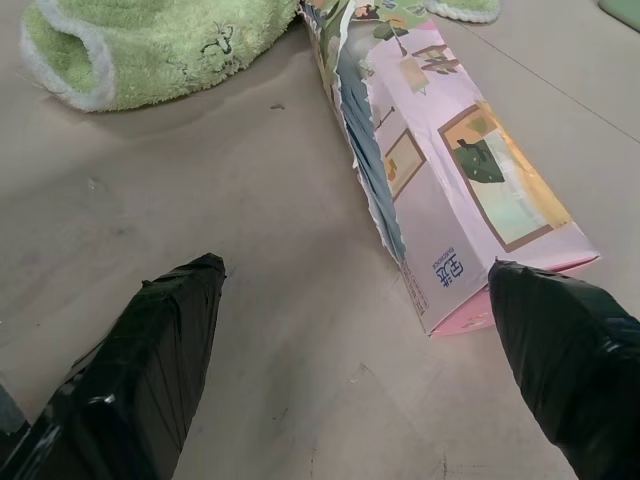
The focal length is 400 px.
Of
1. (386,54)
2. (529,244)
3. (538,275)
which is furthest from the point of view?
(386,54)

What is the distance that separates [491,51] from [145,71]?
255 mm

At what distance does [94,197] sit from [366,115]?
124mm

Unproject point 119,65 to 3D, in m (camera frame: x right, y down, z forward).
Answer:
(-0.089, -0.080, 0.176)

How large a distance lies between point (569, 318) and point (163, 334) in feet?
0.235

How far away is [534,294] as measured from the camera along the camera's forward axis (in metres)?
0.081

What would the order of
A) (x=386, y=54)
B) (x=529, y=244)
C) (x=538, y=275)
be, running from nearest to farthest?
(x=538, y=275)
(x=529, y=244)
(x=386, y=54)

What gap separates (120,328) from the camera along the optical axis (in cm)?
6.4

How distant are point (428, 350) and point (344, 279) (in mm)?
44

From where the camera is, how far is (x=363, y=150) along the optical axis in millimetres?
178

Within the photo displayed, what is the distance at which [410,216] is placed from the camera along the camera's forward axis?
0.514ft

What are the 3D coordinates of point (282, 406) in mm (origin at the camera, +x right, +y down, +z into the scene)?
(-12, 57, 137)

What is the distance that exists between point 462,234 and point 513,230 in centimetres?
1.7

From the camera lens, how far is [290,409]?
137mm

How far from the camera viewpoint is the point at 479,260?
0.128 meters

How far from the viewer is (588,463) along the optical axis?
0.066 meters

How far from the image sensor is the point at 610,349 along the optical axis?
0.061 meters

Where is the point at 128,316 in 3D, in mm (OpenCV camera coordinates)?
(-32, 13, 67)

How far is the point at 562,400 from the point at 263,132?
0.172m

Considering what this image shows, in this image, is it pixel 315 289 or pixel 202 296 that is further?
pixel 315 289

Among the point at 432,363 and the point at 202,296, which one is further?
the point at 432,363

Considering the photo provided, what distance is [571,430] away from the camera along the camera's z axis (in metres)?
0.070

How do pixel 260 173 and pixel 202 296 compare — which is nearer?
pixel 202 296
